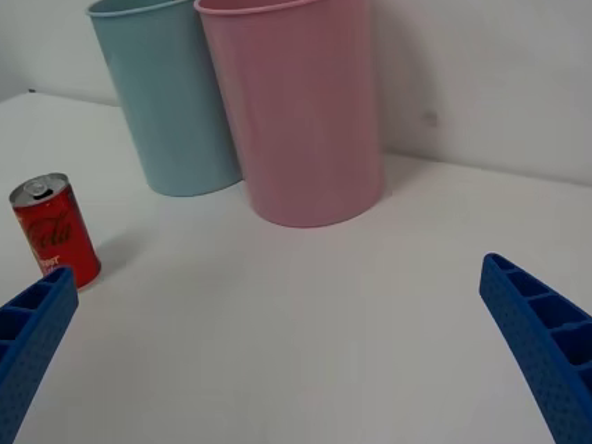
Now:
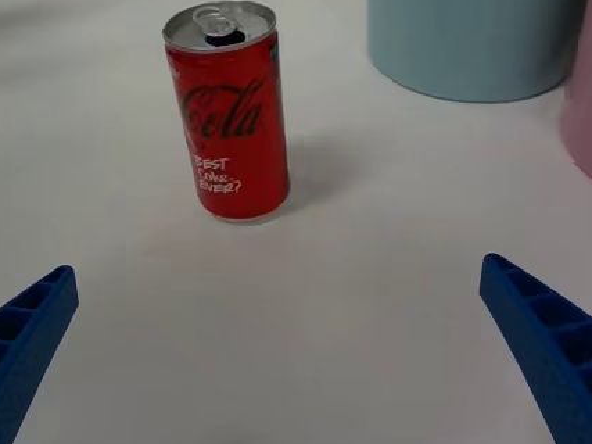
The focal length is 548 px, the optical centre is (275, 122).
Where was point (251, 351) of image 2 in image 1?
[87, 346]
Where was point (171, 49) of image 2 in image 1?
[15, 207]
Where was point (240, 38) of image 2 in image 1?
[50, 192]
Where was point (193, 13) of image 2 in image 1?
[24, 186]
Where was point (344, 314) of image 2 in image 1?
[133, 315]
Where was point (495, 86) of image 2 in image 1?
[213, 182]
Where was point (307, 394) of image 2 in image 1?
[116, 352]
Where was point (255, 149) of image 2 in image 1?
[72, 247]
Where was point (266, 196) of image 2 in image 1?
[86, 273]
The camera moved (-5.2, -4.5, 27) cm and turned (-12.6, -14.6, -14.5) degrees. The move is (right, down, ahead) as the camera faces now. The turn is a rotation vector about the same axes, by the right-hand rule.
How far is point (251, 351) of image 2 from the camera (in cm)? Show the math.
In image 1: (87, 346)
Lens distortion: small
With the camera's turn undone = (87, 346) rotated by (12.6, 14.6, 14.5) degrees = (209, 176)
Parallax in y = 176 - 351 = -175 px
Pixels from centre = 176 - 122 = 54 px
Depth = (focal length · move down - pixels from centre · move ahead) / parallax = (548 · (-4.5) - 54 · 27) / (-175) = (-2466 - 1458) / (-175) = -3924 / (-175) = 22.4 cm
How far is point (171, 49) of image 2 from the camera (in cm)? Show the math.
In image 1: (15, 207)
Lens distortion: small
With the camera's turn undone = (15, 207) rotated by (12.6, 14.6, 14.5) degrees = (172, 39)
Parallax in y = 39 - 49 = -10 px
Pixels from centre = 39 - 122 = -83 px
Depth = (focal length · move down - pixels from centre · move ahead) / parallax = (548 · (-4.5) - (-83) · 27) / (-10) = (-2466 - (-2241)) / (-10) = -225 / (-10) = 22.5 cm
